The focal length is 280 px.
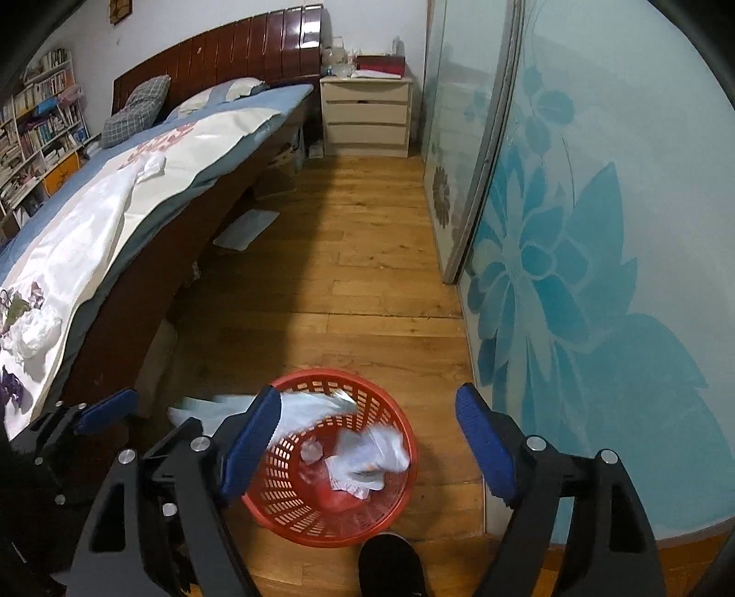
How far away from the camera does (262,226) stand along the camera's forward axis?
3.380 ft

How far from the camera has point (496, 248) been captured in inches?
21.80

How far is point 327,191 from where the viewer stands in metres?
1.192

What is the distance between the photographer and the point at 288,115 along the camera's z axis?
2.712ft

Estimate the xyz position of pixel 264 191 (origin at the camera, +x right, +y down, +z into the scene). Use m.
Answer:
(-0.475, -0.573, 1.157)

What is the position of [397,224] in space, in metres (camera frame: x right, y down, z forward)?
(0.115, -0.350, 1.043)

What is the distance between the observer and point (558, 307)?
13.14 inches

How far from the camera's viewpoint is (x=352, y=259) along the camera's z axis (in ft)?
3.024

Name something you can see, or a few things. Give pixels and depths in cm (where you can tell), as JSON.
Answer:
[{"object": "white sheet", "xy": [246, 228], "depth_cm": 102.3}, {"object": "nightstand", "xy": [365, 115], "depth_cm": 124.1}, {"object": "dark shoe", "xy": [391, 565]}, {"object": "basket", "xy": [322, 377], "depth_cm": 41.7}, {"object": "bed", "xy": [138, 221], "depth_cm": 29.8}]

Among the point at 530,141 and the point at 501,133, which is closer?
the point at 530,141

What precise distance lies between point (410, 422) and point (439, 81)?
4.019 feet

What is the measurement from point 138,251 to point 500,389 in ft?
2.271

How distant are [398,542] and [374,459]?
18.5cm

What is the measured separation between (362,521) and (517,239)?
0.560 meters

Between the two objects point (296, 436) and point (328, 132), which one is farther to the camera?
point (328, 132)

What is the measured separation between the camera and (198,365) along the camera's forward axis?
67.7 cm

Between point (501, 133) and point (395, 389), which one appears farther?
point (395, 389)

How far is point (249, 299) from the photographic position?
2.674 feet
